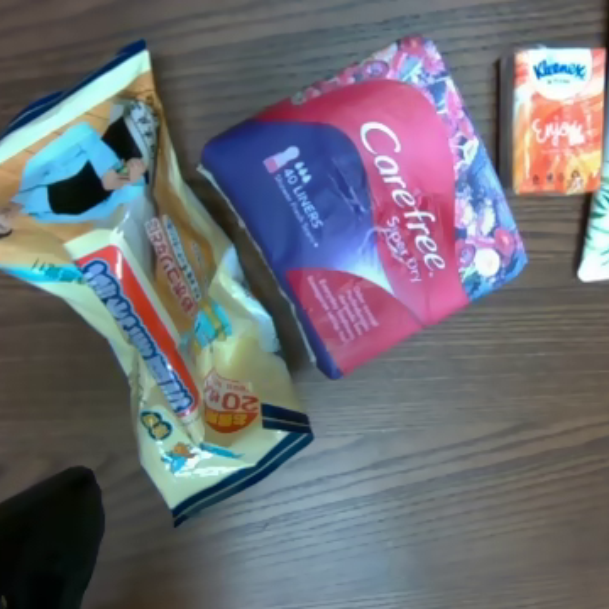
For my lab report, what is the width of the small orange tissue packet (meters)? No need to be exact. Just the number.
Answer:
0.06
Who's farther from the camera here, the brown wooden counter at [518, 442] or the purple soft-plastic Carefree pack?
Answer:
brown wooden counter
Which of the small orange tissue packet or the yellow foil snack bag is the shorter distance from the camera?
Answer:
yellow foil snack bag
